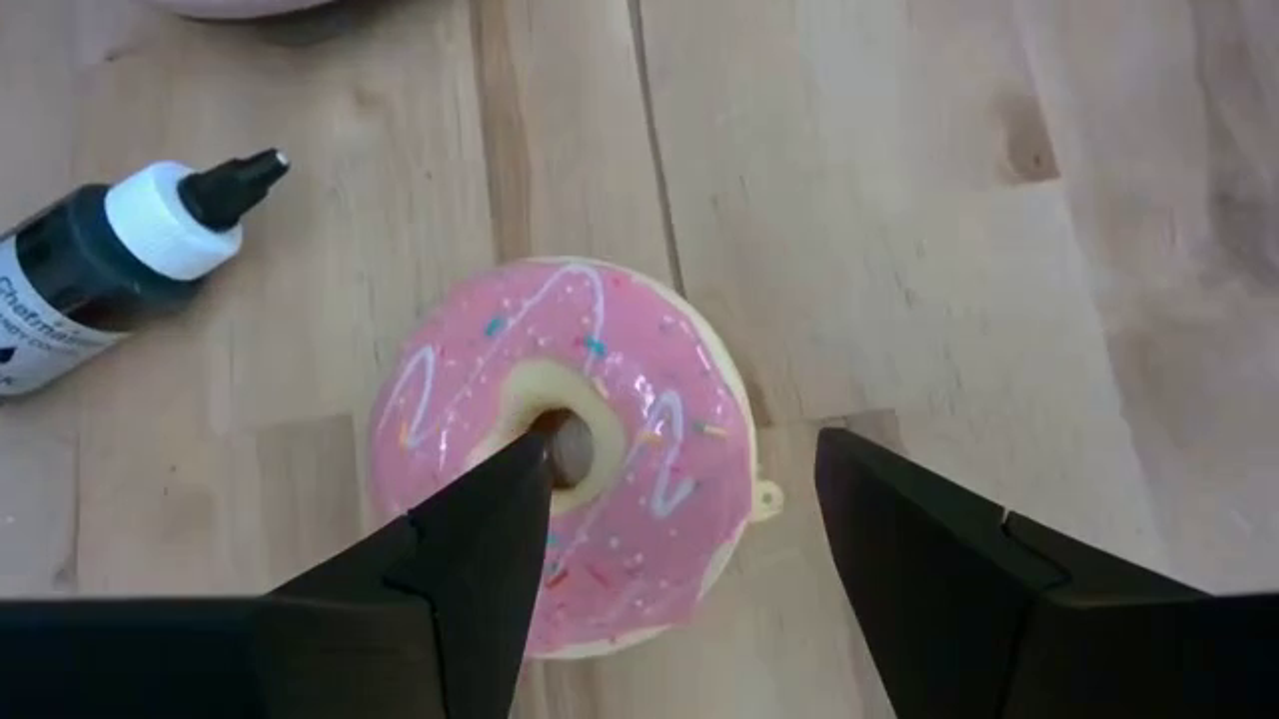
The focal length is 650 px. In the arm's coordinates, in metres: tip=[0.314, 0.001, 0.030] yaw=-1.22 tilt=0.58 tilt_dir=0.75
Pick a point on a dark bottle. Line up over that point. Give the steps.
Dark bottle: at (110, 270)
Going straight down, the gripper lands at: (711, 464)
Error right in the image ~ -0.144 m
Error up in the image ~ 0.046 m
Image right, in the arm's axes = (cos(yaw), sin(yaw)) = (cos(-1.22), sin(-1.22)) = (0.344, -0.939)
Image up, in the arm's axes = (-sin(yaw), cos(yaw)) = (0.939, 0.344)
Move = error right * image right + error up * image up = -0.144 * (0.344, -0.939) + 0.046 * (0.939, 0.344) = (-0.006, 0.151) m
Target = tip + move = (0.314, 0.001) + (-0.006, 0.151) = (0.308, 0.152) m
Distance to move = sqrt((-0.006)**2 + 0.151**2) = 0.151 m
Lined up to begin with (within 0.02 m)? 0.151 >= 0.02, so no
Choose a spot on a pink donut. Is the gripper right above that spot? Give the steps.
Pink donut: at (570, 454)
Going straight down, the gripper lands at: (711, 464)
Error right in the image ~ -0.029 m
Error up in the image ~ 0.002 m
Image right, in the arm's axes = (cos(yaw), sin(yaw)) = (cos(-1.22), sin(-1.22)) = (0.344, -0.939)
Image up, in the arm's axes = (-sin(yaw), cos(yaw)) = (0.939, 0.344)
Move = error right * image right + error up * image up = -0.029 * (0.344, -0.939) + 0.002 * (0.939, 0.344) = (-0.008, 0.028) m
Target = tip + move = (0.314, 0.001) + (-0.008, 0.028) = (0.306, 0.029) m
Distance to move = sqrt((-0.008)**2 + 0.028**2) = 0.029 m
Lined up (within 0.02 m)? 0.029 >= 0.02, so no
